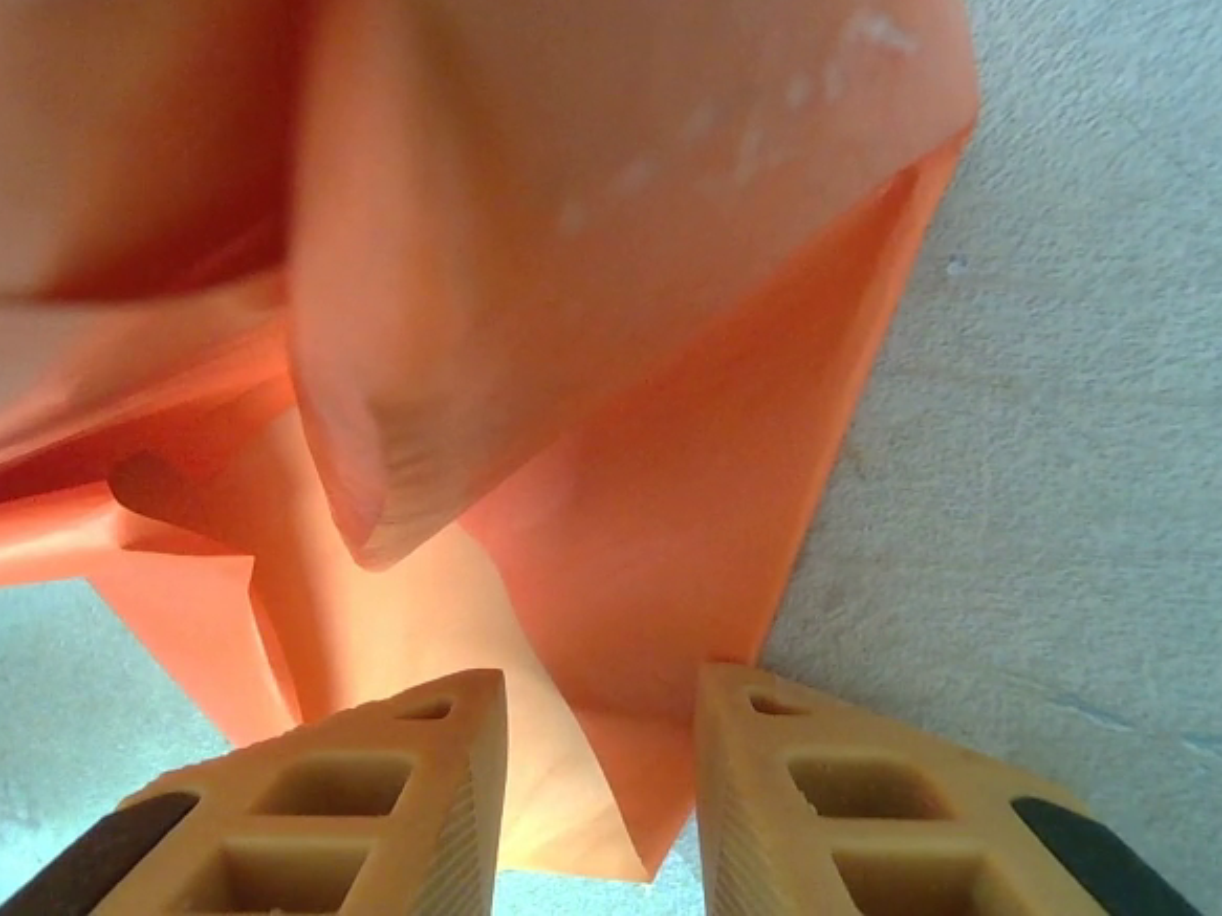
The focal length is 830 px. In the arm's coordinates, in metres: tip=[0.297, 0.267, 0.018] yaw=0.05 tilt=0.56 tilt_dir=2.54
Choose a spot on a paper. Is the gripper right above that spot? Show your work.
Paper: at (627, 600)
Where the gripper would land: (615, 695)
Gap right in the image ≈ 0.002 m
Gap up in the image ≈ 0.012 m
Image right, in the arm's axes = (cos(yaw), sin(yaw)) = (cos(0.05), sin(0.05)) = (0.999, 0.050)
Image up, in the arm's axes = (-sin(yaw), cos(yaw)) = (-0.050, 0.999)
Move = gap right · image right + gap up · image up = 0.002 · (0.999, 0.050) + 0.012 · (-0.050, 0.999) = (0.001, 0.012) m
Target = tip + move = (0.297, 0.267) + (0.001, 0.012) = (0.298, 0.279) m
Distance to move = √(0.001² + 0.012²) = 0.012 m
Lined up (within 0.02 m)? 0.012 < 0.02, so yes
